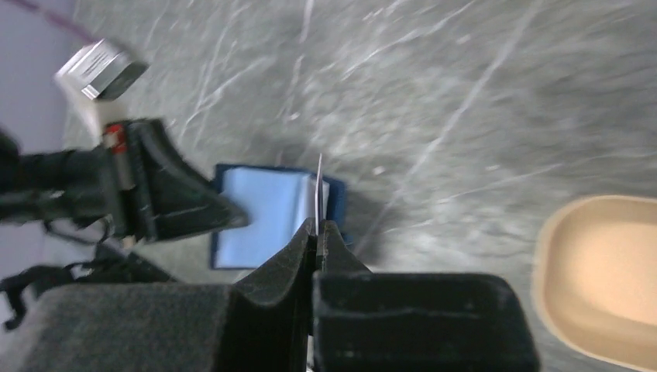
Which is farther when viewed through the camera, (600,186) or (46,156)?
(46,156)

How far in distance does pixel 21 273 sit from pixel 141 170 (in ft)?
0.980

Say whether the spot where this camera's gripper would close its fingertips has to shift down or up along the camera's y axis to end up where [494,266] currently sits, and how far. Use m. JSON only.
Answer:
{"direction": "down", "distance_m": 0.049}

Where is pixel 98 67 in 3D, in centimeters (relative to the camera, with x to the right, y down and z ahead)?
(-16.9, -8.3, 23.8)

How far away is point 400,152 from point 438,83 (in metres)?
0.067

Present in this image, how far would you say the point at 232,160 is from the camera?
0.411m

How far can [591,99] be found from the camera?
0.778ft

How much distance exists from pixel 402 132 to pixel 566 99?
12.6cm

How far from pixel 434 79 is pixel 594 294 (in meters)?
0.204

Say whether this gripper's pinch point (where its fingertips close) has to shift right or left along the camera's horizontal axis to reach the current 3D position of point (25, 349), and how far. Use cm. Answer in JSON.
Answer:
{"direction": "left", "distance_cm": 2.2}

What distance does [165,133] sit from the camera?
29.0cm

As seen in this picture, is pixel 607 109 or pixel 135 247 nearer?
pixel 607 109

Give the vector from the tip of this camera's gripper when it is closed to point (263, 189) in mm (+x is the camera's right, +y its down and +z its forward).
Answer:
(-60, -14, 161)

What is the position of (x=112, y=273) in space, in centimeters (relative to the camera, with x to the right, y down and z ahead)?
(-33.7, 13.6, 50.6)

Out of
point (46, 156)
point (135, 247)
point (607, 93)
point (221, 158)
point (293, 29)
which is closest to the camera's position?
point (607, 93)

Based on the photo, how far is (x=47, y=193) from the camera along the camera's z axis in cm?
25.5

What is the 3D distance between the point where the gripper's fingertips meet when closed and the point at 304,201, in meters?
0.168

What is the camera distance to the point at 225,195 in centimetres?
30.9

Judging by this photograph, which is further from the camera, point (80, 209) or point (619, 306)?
point (80, 209)

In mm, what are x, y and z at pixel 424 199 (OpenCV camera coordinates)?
(79, 13, 298)

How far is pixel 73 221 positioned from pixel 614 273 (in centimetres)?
41.5

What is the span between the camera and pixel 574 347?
209mm

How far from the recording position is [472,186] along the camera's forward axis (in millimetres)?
278

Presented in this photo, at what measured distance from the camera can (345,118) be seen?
33.3cm

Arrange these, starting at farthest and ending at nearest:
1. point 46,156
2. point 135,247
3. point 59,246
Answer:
1. point 59,246
2. point 135,247
3. point 46,156

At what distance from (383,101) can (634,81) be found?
7.12 inches

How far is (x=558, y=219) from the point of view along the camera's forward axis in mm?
249
